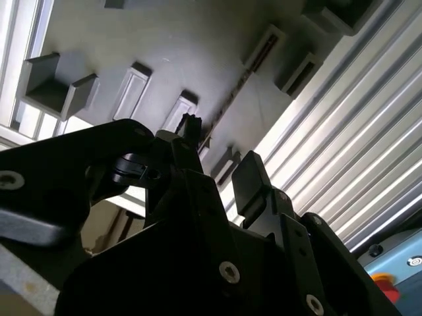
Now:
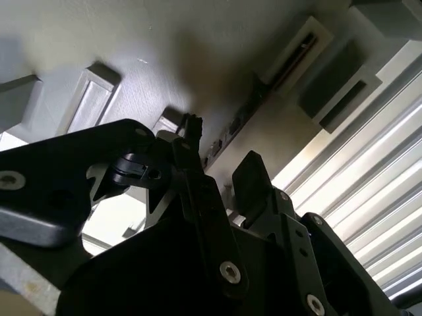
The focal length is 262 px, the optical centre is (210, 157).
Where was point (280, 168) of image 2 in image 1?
[266, 132]
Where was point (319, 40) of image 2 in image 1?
[279, 38]
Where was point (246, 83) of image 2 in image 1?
[237, 70]
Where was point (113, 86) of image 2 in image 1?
[148, 77]
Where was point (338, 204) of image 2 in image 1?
[314, 158]
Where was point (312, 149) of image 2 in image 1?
[289, 113]
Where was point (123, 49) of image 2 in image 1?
[153, 52]
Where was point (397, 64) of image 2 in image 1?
[341, 50]
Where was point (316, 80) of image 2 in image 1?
[284, 64]
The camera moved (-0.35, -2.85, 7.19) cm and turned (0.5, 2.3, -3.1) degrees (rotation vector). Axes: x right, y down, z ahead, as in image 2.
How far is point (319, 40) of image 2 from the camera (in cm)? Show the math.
In image 1: (279, 38)
Lens distortion: small
With the camera's turn undone = (279, 38) rotated by (-0.5, -2.3, 3.1) degrees = (274, 45)
Shift in x = 274 - 319 = -45 px
Pixels from centre = 274 - 210 = 64 px
Depth = (focal length * move right - pixels from centre * move ahead) / shift = (262 * (-0.35) - 64 * 7.19) / (-45) = (-91.7 - 460.16) / (-45) = -551.86 / (-45) = 12.3 cm
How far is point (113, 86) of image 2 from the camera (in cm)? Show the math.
In image 1: (148, 77)
Lens distortion: small
With the camera's turn undone = (148, 77) rotated by (-0.5, -2.3, 3.1) degrees = (141, 75)
Shift in x = 141 - 113 = 28 px
Pixels from centre = 141 - 210 = -69 px
Depth = (focal length * move right - pixels from centre * move ahead) / shift = (262 * (-0.35) - (-69) * 7.19) / 28 = (-91.7 - (-496.11)) / 28 = 404.41 / 28 = 14.4 cm
